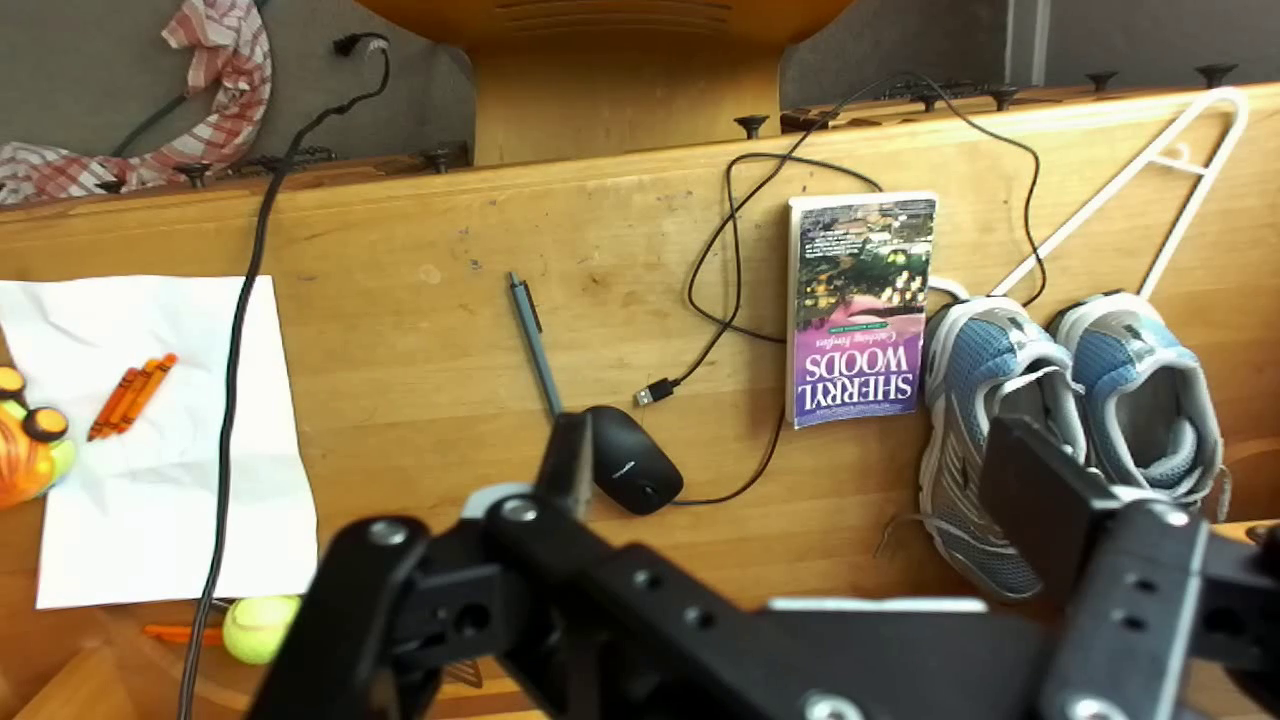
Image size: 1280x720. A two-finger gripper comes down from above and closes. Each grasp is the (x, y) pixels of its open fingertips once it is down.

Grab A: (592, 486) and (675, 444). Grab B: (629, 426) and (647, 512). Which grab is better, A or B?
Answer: A

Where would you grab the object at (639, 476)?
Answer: [[592, 487], [665, 434]]

